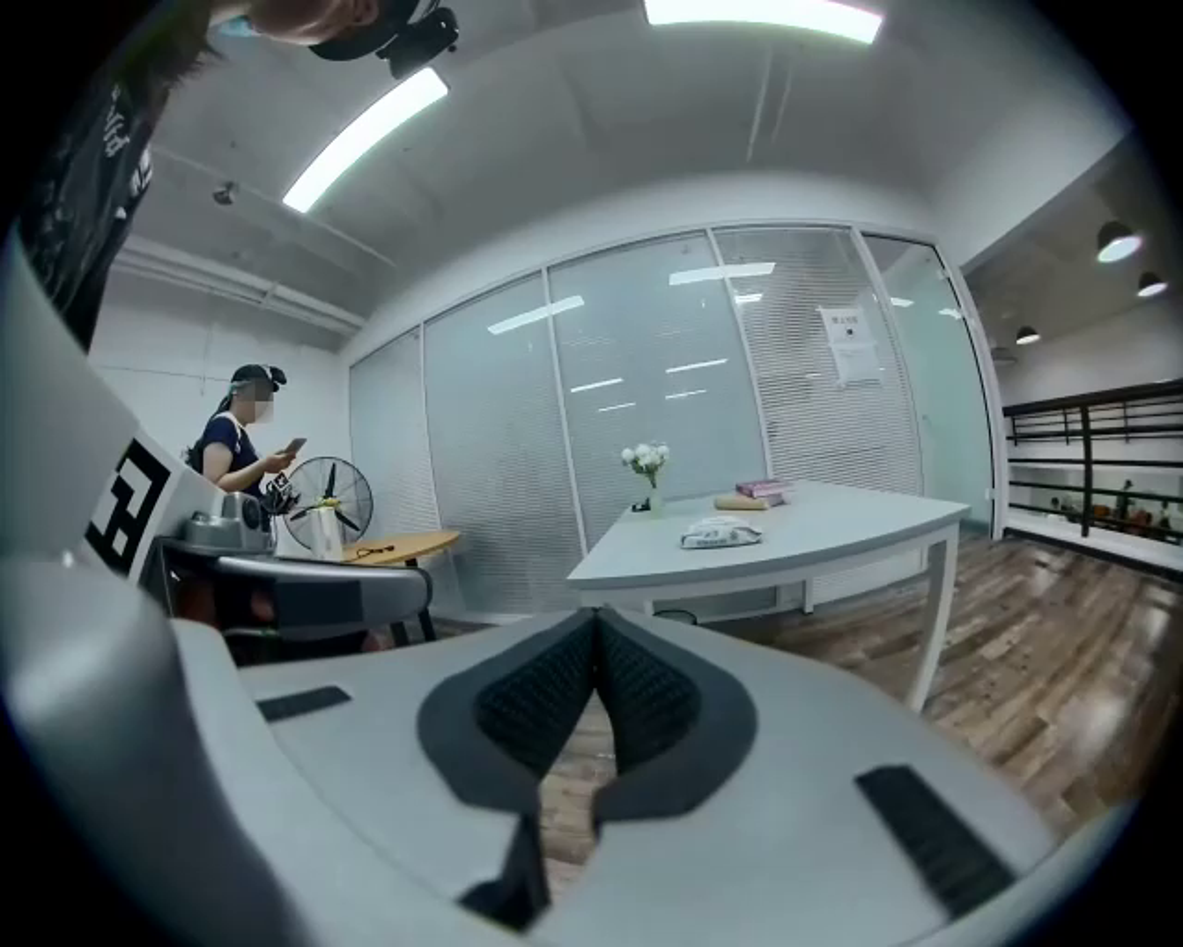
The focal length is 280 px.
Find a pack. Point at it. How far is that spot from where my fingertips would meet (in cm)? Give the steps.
Where the fingertips would meet: pixel (579, 605), depth ≈ 10.7 cm
Pack: pixel (719, 535), depth ≈ 61.2 cm
Forward = object depth − fingertip depth = 61.2 − 10.7 = 50.5 cm
Right of the fingertips ≈ 29.5 cm
Down from the fingertips ≈ 9.1 cm
Distance = √(forward² + right² + down²) = √(50.5² + 29.5² + 9.1²) = 59.2 cm
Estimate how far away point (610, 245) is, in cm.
154.5
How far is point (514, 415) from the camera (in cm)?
176.1
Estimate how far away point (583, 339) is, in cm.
163.0
